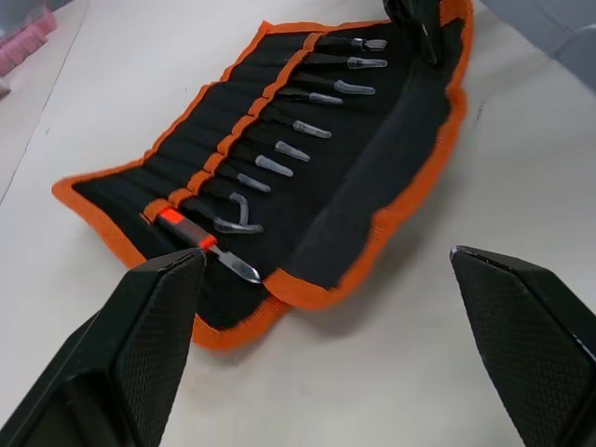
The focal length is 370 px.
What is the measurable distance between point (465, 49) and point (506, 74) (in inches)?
1.09

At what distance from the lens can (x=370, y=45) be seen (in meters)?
0.224

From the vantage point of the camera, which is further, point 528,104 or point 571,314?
point 528,104

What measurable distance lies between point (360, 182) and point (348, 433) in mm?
103

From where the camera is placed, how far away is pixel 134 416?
2.41 inches

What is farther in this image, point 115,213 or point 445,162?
point 115,213

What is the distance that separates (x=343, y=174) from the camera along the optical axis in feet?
0.591

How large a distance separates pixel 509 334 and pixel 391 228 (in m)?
0.071

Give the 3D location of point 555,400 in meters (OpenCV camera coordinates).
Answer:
(0.045, 0.031, 0.063)

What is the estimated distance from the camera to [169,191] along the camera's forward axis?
0.213 metres

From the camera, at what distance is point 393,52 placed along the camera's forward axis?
215 millimetres

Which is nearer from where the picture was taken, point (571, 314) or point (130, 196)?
point (571, 314)

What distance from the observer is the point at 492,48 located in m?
0.184

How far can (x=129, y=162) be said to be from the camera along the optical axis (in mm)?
248

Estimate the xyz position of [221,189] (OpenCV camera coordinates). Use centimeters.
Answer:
(-4.2, -1.8, 20.4)

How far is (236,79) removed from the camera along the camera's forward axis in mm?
263

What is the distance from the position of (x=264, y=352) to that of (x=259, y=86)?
0.176m
